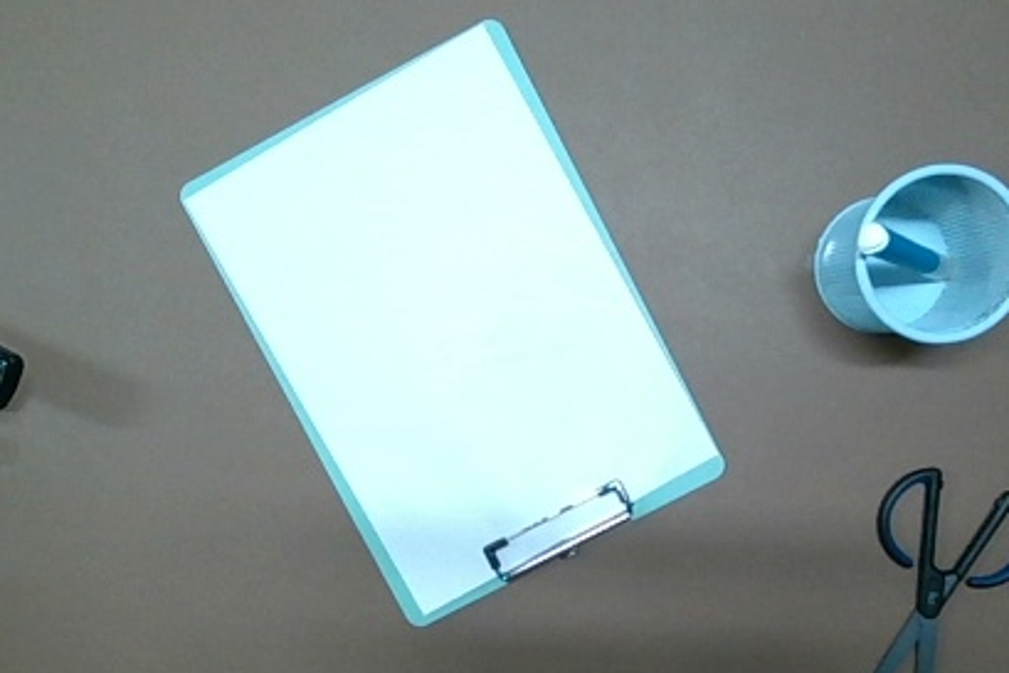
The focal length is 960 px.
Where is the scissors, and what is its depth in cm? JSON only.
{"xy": [936, 583], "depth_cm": 58.9}
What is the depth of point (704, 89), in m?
0.569
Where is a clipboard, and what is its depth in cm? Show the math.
Position in the image: (415, 255)
Edge pixels: (335, 101), (570, 554)
Span in pixels = sqrt((570 - 335)^2 + (554 - 101)^2) = 510 px
True span: about 30.9 cm
Distance from the camera = focal length * true span / span in pixels = 960 * 30.9 / 510 = 58.2 cm
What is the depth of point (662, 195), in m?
0.575
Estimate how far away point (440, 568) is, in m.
0.598
